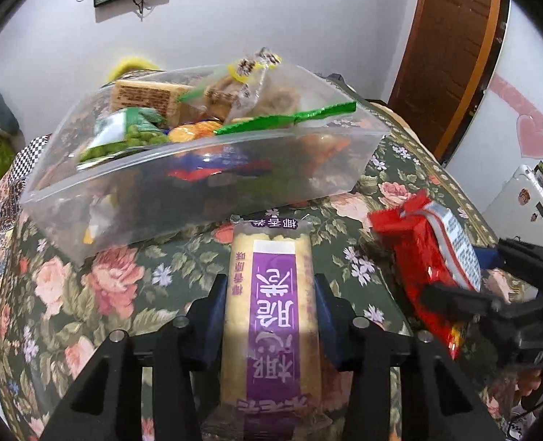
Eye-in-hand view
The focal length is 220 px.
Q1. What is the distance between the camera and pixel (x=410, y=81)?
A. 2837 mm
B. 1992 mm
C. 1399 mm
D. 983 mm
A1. C. 1399 mm

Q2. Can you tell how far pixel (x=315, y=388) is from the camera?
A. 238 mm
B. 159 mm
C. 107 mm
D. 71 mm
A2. D. 71 mm

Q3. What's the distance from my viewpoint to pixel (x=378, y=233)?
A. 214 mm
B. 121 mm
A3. B. 121 mm

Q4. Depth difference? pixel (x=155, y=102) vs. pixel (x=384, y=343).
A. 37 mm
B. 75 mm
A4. B. 75 mm

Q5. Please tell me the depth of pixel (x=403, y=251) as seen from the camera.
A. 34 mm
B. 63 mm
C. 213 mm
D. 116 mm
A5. D. 116 mm

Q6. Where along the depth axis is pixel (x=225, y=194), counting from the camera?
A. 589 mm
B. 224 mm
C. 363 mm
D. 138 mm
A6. D. 138 mm

